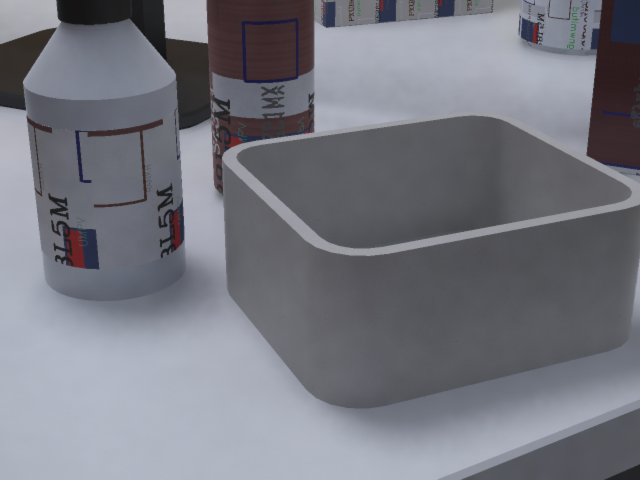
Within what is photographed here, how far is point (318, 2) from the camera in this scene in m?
0.935

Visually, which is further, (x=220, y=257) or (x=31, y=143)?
(x=220, y=257)

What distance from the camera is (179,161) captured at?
487mm

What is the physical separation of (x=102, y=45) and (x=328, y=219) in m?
0.128

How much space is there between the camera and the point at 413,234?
20.96 inches

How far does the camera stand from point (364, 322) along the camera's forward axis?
39.0 centimetres

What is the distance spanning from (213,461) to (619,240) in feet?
0.561

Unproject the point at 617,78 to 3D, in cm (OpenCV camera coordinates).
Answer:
(15.8, -8.6, 60.2)

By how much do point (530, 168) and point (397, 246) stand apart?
13.6 cm

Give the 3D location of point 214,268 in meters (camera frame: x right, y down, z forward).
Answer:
(-0.048, 0.013, 0.510)

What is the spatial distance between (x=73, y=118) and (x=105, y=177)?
1.07 inches

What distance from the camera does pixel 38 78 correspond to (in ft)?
1.492

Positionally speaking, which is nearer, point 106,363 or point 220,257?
point 106,363

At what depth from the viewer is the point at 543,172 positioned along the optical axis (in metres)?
0.490

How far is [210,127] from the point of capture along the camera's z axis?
0.693 meters

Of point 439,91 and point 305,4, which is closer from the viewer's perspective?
point 305,4

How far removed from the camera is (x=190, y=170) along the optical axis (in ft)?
2.050
